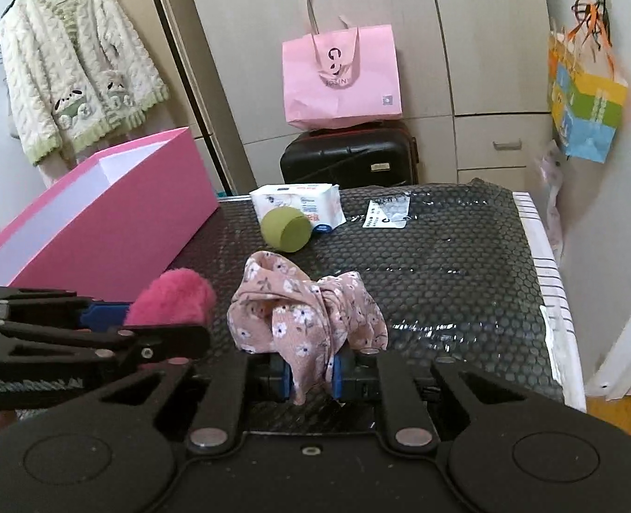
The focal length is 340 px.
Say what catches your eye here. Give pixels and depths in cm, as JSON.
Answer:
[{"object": "crumpled pink floral cloth", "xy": [306, 313], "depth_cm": 11.5}]

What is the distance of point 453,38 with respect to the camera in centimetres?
79.2

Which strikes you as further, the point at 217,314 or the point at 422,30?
the point at 422,30

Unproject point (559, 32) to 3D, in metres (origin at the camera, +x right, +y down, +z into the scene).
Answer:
(0.558, -0.511, 0.514)

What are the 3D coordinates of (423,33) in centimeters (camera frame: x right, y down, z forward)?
(30.8, -63.2, 80.1)

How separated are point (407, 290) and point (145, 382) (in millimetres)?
201

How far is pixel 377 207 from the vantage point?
33.3 centimetres

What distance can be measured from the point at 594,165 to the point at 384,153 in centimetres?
56.7

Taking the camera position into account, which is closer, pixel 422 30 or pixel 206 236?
pixel 206 236

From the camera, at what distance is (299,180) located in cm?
93.6

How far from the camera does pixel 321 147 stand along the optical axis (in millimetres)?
896

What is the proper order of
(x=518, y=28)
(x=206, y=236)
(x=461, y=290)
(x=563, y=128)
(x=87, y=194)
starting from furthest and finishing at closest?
(x=518, y=28) → (x=563, y=128) → (x=87, y=194) → (x=206, y=236) → (x=461, y=290)

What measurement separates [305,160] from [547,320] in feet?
2.59

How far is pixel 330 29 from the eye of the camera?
845mm

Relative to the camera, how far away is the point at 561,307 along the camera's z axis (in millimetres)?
203

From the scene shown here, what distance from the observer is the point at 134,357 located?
0.394 ft

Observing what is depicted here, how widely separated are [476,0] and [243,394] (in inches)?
42.58

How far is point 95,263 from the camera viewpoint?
255 mm
